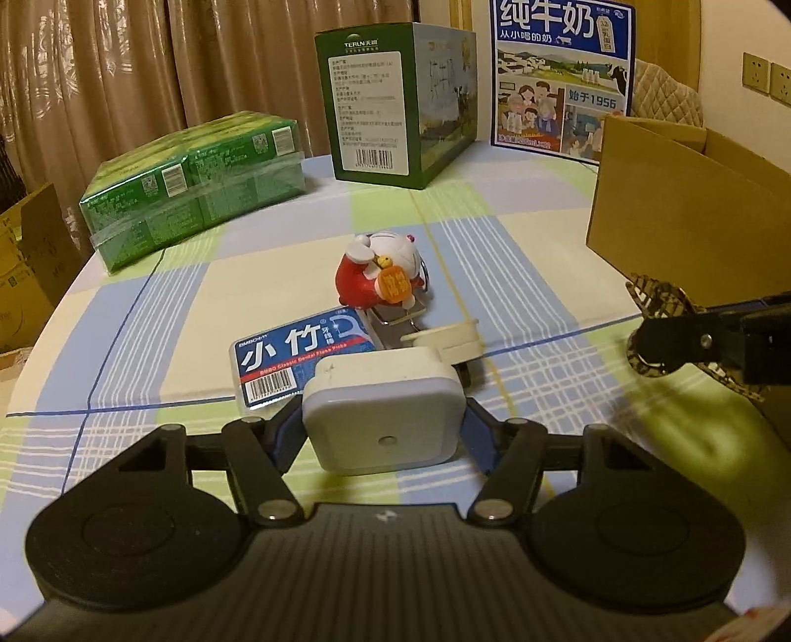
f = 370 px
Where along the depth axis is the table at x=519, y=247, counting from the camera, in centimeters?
31.7cm
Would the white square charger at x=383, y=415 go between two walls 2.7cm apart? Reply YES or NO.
NO
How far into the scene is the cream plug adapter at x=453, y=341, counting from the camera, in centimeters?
18.5cm
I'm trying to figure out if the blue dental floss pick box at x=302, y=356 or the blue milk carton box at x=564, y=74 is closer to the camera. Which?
the blue dental floss pick box
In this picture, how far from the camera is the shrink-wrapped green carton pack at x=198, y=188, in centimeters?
35.3cm
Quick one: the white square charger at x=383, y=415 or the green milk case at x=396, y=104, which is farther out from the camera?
the green milk case
